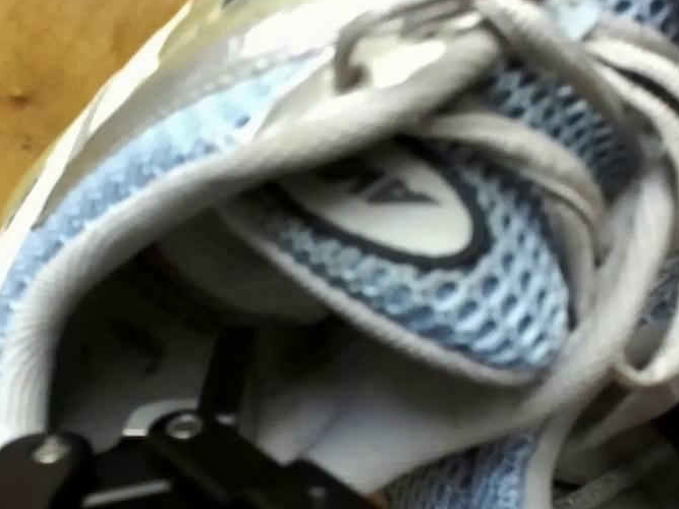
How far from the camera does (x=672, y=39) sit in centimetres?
11.2

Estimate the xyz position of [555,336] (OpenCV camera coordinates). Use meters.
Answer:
(0.030, 0.012, 0.106)

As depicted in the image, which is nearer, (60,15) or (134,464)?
(134,464)

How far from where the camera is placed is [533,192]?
106 mm

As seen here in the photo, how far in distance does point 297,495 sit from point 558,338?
4.3 centimetres

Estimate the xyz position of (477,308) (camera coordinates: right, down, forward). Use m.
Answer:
(0.018, 0.007, 0.100)

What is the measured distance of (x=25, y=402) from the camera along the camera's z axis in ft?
0.394

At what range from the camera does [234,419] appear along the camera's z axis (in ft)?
0.404

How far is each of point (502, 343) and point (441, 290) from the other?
1.2 centimetres

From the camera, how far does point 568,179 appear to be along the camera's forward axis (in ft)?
0.346

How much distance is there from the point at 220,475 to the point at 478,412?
43 millimetres

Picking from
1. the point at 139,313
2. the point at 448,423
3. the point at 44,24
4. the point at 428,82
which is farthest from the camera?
the point at 44,24

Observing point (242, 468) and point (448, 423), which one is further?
point (448, 423)

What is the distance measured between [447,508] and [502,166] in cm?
6.6

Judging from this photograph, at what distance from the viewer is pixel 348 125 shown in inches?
3.83

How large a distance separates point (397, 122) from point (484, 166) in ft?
0.048

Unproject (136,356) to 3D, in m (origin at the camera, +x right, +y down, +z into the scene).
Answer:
(-0.039, 0.020, 0.142)

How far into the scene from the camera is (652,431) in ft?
0.518

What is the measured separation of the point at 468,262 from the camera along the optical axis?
101mm

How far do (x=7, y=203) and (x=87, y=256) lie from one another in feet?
0.288

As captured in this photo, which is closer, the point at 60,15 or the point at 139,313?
the point at 139,313

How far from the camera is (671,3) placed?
0.111 m

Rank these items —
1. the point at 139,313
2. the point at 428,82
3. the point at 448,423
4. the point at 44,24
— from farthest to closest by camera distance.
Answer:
the point at 44,24, the point at 139,313, the point at 448,423, the point at 428,82
